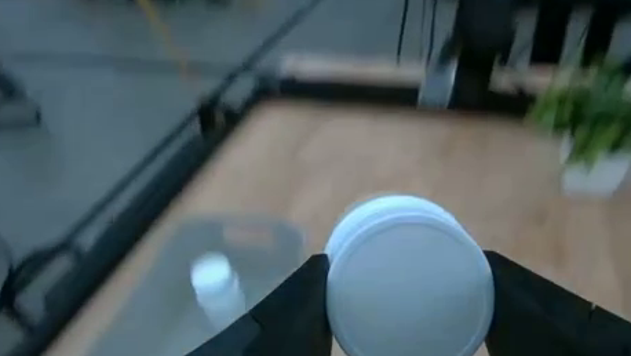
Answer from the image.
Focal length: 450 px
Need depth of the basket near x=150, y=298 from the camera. 42.4 cm.
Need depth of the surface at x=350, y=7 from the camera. 378.8 cm.
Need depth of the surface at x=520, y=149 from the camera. 62.1 cm.
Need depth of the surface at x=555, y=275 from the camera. 44.4 cm.
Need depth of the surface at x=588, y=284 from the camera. 42.9 cm.
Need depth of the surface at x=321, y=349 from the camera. 8.5 cm.
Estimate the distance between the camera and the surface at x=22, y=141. 267.2 cm.
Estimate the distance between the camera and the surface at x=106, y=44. 375.2 cm.
